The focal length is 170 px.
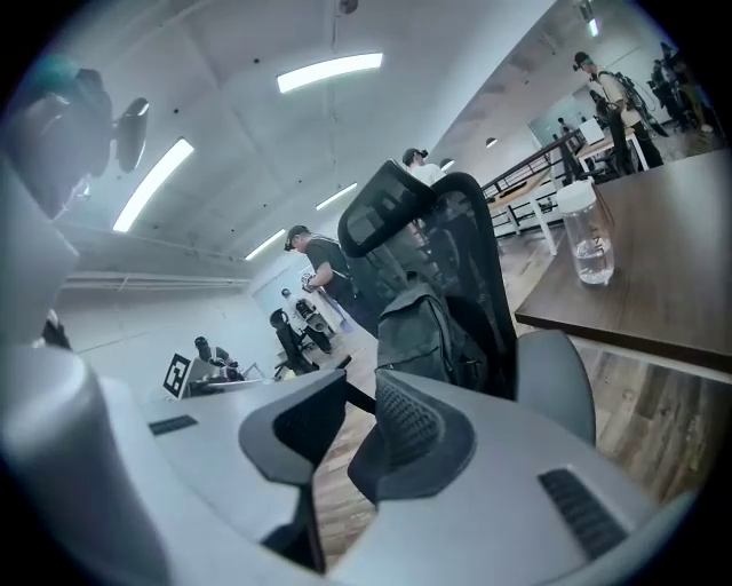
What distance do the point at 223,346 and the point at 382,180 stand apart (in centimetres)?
427.1

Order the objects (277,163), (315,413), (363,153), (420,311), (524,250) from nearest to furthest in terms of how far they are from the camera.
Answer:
1. (315,413)
2. (420,311)
3. (524,250)
4. (277,163)
5. (363,153)

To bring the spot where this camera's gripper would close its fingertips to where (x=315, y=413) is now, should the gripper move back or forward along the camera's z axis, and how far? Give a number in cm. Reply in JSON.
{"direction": "back", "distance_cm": 2.8}

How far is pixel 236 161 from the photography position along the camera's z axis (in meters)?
2.11

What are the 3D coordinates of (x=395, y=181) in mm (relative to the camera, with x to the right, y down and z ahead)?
(78, -279, 404)

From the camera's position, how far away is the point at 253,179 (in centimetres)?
272.2

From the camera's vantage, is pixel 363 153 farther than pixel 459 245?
Yes

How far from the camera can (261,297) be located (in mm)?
4681

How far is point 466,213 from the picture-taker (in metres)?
0.34

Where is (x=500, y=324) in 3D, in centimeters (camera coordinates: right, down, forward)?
(32.6, 8.6, 35.2)

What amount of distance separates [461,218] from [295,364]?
1.67 metres

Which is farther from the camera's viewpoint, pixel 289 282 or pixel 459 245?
pixel 289 282

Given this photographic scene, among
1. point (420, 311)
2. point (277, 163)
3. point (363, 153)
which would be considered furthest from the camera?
point (363, 153)

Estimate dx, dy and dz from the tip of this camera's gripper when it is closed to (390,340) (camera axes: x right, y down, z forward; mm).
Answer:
(67, 69, 292)

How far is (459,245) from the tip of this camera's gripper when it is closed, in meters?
0.39

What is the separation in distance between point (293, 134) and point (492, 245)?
3.70 m

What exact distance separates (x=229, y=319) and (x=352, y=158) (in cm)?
507.9

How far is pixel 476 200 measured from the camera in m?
0.32

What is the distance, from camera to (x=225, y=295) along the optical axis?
384.0 centimetres

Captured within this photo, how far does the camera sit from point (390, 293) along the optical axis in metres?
0.58

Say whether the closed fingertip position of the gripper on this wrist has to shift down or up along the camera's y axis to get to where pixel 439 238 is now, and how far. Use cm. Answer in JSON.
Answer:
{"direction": "up", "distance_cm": 18.4}

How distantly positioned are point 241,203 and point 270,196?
70.7 centimetres

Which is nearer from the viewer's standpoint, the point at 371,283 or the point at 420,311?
the point at 420,311

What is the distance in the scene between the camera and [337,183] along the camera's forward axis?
4.40 meters

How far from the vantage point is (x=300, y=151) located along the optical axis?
2.85m

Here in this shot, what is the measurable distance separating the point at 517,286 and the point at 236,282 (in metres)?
5.78

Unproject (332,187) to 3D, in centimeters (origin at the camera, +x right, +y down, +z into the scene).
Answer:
(-91.8, -284.1, 438.5)
